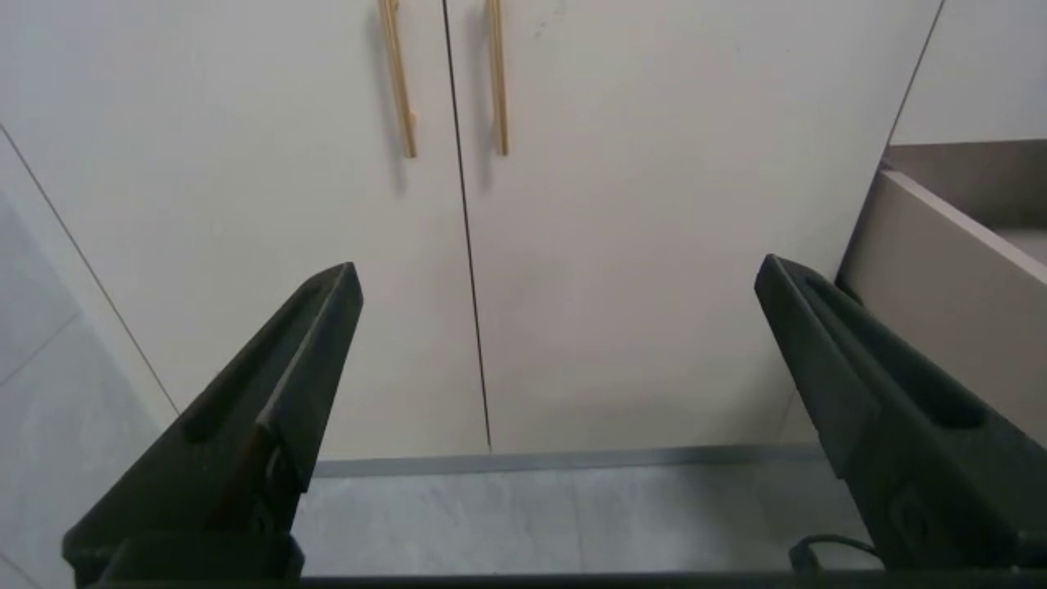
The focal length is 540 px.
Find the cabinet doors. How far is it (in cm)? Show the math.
Pixel: (655, 213)
Edges: (468, 225), (853, 225)
Size in pixels = 853 − 468 = 385 px
Real size ≈ 40.1 cm
Depth = focal length × real size ÷ size in pixels = 540 × 40.1 ÷ 385 = 56.2 cm
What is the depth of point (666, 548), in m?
0.757
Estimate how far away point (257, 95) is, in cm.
46.6
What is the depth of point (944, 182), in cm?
53.7
